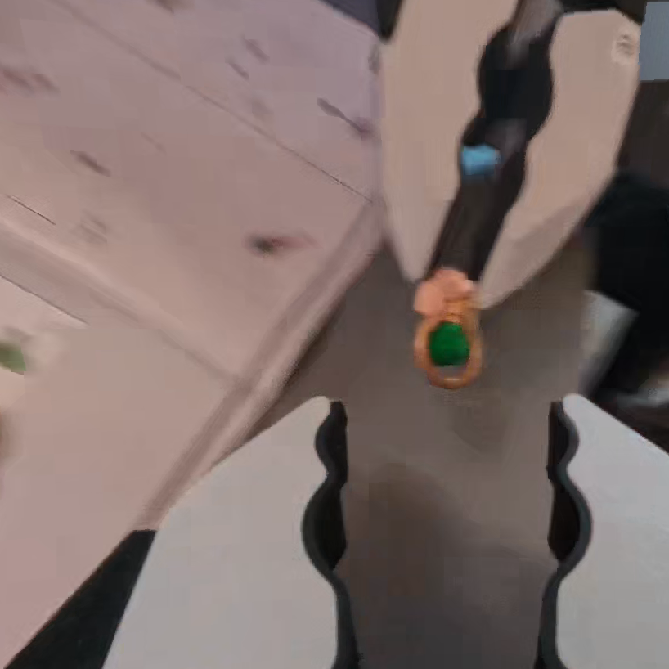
depth reading for point <571, 159>: 173 mm
point <553, 222> depth estimate: 170 mm
closest to lens, point <515, 496> or point <278, 204>: point <515, 496>
